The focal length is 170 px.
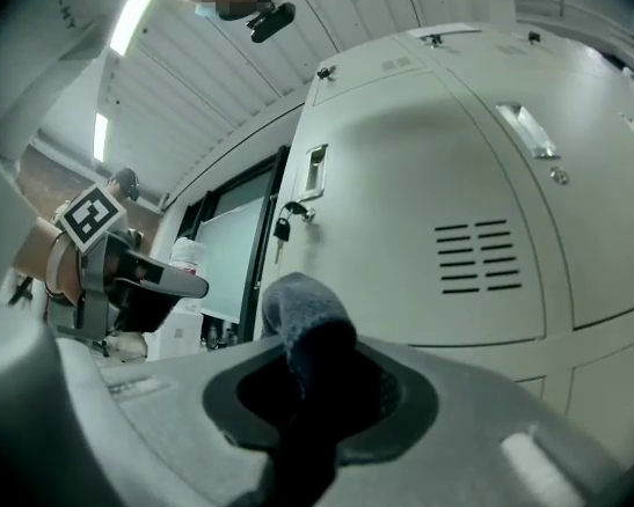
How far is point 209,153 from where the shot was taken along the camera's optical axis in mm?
2186

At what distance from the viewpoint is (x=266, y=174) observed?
78.48 inches

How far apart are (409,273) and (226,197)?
290.7 cm

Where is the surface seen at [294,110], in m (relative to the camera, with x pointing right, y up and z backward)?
(-0.227, 1.375, -1.385)

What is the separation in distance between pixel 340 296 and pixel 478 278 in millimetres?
122

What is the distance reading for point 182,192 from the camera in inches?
108.72

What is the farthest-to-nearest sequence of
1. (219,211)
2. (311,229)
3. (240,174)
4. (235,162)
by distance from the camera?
(219,211)
(240,174)
(235,162)
(311,229)

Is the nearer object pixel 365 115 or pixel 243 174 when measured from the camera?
pixel 365 115

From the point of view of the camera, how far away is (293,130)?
5.099ft

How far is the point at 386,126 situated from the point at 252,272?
1298 millimetres

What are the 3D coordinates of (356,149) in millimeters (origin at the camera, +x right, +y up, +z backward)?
(54, 144, -215)

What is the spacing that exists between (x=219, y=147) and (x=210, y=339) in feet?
8.05

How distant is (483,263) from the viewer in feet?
0.35

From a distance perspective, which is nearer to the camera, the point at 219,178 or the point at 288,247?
the point at 288,247

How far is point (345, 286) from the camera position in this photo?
167 mm

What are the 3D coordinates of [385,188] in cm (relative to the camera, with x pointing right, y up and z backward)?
(7.5, 7.2, -17.5)

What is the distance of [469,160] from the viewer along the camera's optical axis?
0.13m

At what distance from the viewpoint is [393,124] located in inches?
7.69

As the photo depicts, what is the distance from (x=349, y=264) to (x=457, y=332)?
11.2 centimetres

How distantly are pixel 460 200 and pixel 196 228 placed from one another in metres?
3.11

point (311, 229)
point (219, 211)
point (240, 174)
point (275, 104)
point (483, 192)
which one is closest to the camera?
point (483, 192)

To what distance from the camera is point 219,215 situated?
7.311 feet

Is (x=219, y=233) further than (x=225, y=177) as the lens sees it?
No
